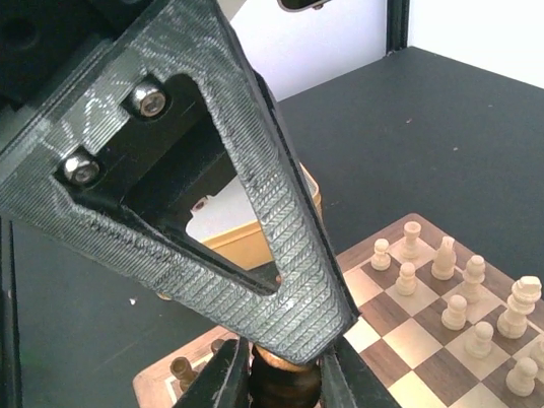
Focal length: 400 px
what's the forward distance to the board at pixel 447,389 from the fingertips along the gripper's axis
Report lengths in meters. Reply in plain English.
The approach depth from the fingertips to the board at pixel 447,389 is about 0.113 meters.
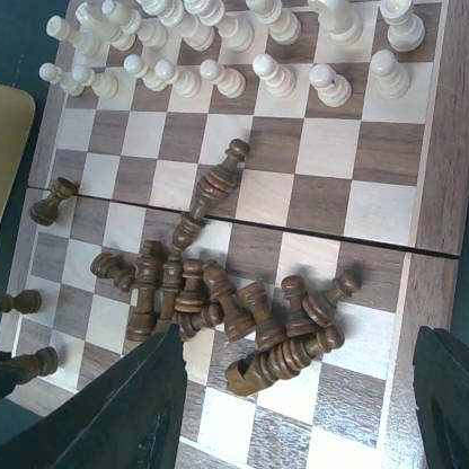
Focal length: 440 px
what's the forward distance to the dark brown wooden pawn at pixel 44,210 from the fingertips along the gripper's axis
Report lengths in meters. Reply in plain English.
The approach depth from the fingertips to the dark brown wooden pawn at pixel 44,210 is about 0.177 meters.
